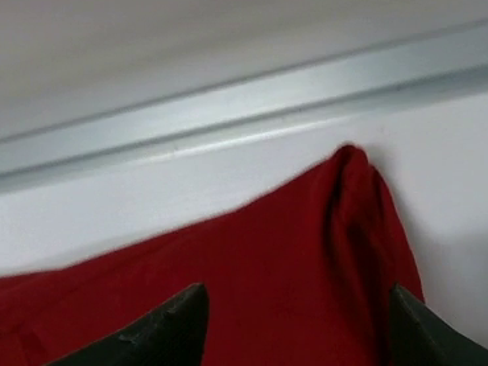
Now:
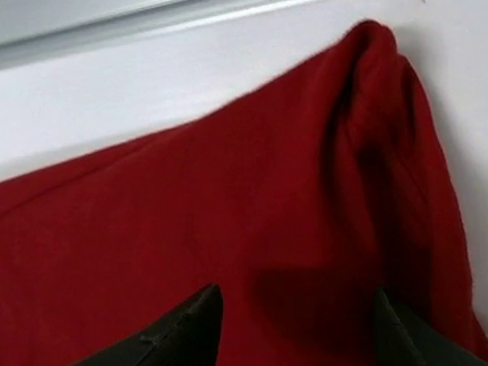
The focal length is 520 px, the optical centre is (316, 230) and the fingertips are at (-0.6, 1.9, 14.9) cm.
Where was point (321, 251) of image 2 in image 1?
[326, 300]
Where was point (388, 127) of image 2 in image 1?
[365, 211]
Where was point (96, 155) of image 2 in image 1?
[154, 239]
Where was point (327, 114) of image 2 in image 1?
[324, 205]
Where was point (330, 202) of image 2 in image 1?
[327, 264]
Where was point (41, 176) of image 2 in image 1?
[110, 257]
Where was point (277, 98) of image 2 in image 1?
[290, 195]
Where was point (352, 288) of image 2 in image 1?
[345, 322]
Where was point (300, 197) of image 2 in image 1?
[309, 263]
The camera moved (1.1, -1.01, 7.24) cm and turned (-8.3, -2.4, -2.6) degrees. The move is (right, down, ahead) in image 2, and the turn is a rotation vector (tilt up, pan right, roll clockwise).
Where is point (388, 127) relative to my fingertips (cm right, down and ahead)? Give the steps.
Match in image 1: (365, 211)
Lens distortion: small
Without the rotation = (365, 211) rotated by (8.3, 2.4, 2.6) degrees = (391, 137)
Disparity in y = 137 - 127 = 10 px
Pixels from centre = 137 - 230 = -93 px
Depth = (focal length * move down - pixels from centre * move ahead) / disparity = (520 * (-1.01) - (-93) * 7.24) / 10 = (-525.2 - (-673.32)) / 10 = 148.12 / 10 = 14.8 cm
Right of the camera = (x - centre x) * depth / focal length = (388 - 316) * 14.8 / 520 = 2.0 cm
Down from the camera = (y - centre y) * depth / focal length = (127 - 230) * 14.8 / 520 = -2.9 cm
Offset = (right, down, depth) - fingertips = (2.0, -2.9, 14.8) - (-0.6, 1.9, 14.9) = (2.6, -4.8, -0.1) cm
Between the fingers? no
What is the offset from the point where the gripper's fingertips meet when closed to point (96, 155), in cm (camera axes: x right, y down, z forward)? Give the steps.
Match in image 1: (154, 239)
Lens distortion: small
Without the rotation = (154, 239) rotated by (8.3, 2.4, 2.6) degrees = (178, 157)
Disparity in x = 178 - 96 = 82 px
Pixels from centre = 178 - 316 = -138 px
Depth = (focal length * move right - pixels from centre * move ahead) / disparity = (520 * 1.1 - (-138) * 7.24) / 82 = (572 - (-999.12)) / 82 = 1571.12 / 82 = 19.2 cm
Right of the camera = (x - centre x) * depth / focal length = (96 - 316) * 19.2 / 520 = -8.1 cm
Down from the camera = (y - centre y) * depth / focal length = (155 - 230) * 19.2 / 520 = -2.8 cm
Offset = (right, down, depth) - fingertips = (-8.1, -2.8, 19.2) - (-0.6, 1.9, 14.9) = (-7.5, -4.7, 4.3) cm
Between the fingers? no
